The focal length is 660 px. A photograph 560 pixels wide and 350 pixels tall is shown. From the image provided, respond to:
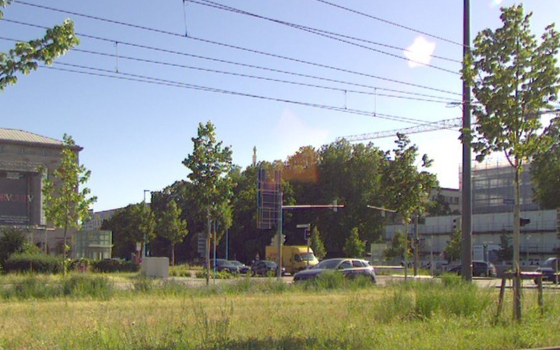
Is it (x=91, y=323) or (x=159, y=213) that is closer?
(x=91, y=323)

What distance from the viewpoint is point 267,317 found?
1191cm

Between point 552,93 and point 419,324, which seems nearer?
point 419,324

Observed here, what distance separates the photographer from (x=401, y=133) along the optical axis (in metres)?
29.0

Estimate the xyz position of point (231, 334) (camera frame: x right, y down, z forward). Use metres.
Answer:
(-0.72, 2.26, 9.56)

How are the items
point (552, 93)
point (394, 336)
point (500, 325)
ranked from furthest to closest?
point (552, 93) > point (500, 325) > point (394, 336)

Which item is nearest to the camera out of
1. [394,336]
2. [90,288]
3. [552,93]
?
[394,336]

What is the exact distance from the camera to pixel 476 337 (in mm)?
9862

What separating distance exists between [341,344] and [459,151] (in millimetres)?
24972

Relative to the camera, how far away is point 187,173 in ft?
72.5

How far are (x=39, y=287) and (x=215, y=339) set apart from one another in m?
9.65

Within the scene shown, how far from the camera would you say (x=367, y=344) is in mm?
8894

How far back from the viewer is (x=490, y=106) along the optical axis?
532 inches

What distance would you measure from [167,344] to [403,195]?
21613 millimetres

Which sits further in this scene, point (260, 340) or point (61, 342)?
point (260, 340)

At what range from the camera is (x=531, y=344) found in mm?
9951

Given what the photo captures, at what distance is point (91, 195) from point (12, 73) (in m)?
27.3

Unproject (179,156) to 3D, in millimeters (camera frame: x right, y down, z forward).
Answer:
(-3438, -603, 22249)

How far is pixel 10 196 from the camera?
50542mm

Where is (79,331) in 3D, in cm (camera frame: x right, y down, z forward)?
(-286, 213, 892)

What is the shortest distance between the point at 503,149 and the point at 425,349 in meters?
5.66

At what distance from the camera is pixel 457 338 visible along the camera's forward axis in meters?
9.82

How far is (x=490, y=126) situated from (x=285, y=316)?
5293 mm
